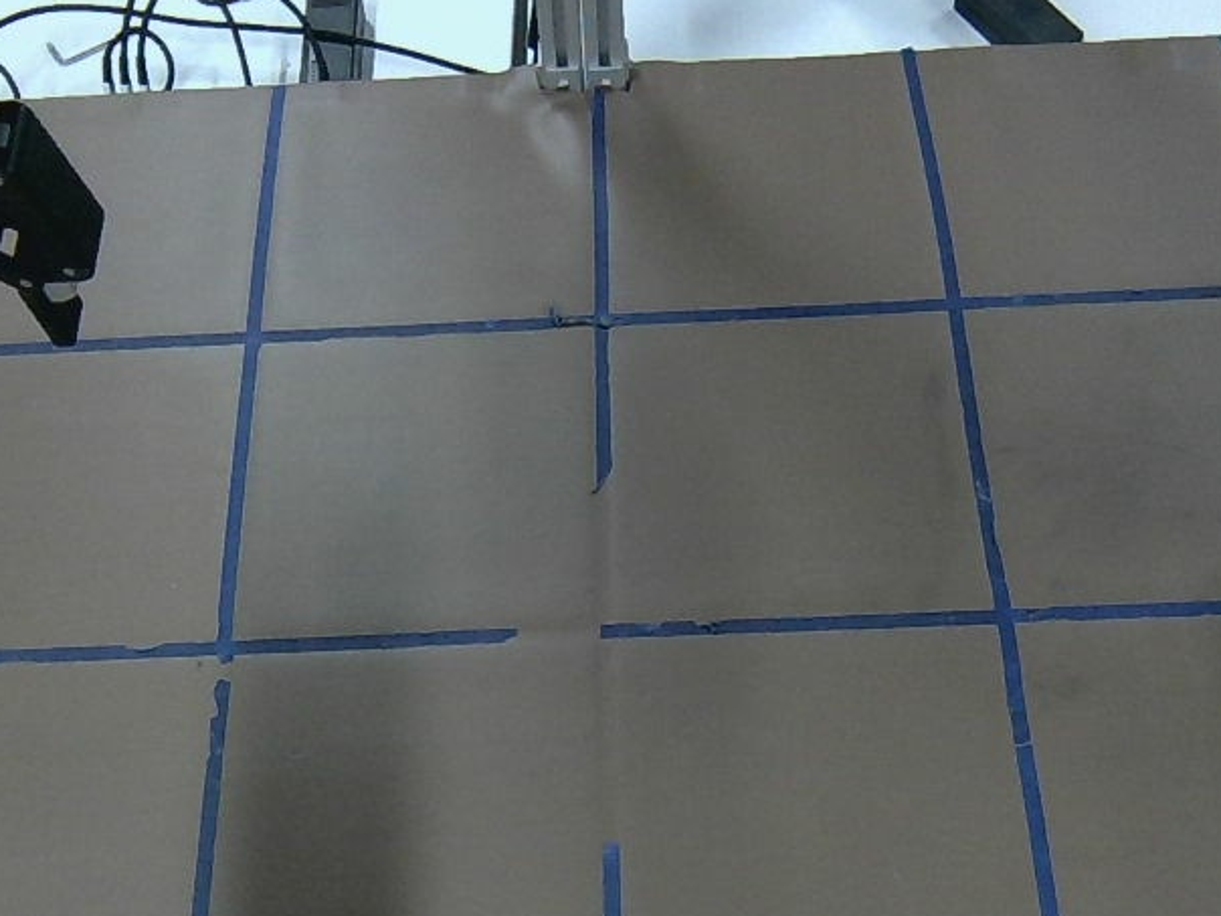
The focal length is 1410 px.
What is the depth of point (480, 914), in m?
0.809
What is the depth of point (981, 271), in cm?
98.2
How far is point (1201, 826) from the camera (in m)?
0.810
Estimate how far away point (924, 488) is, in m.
0.912
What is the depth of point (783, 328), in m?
0.972
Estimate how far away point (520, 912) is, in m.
0.812
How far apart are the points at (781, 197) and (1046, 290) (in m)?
0.198
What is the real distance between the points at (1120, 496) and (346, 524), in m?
0.501
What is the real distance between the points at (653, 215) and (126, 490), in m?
0.420
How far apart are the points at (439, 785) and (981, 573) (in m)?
0.363
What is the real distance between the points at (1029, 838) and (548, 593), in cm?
32.6
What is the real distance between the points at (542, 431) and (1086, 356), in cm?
36.8
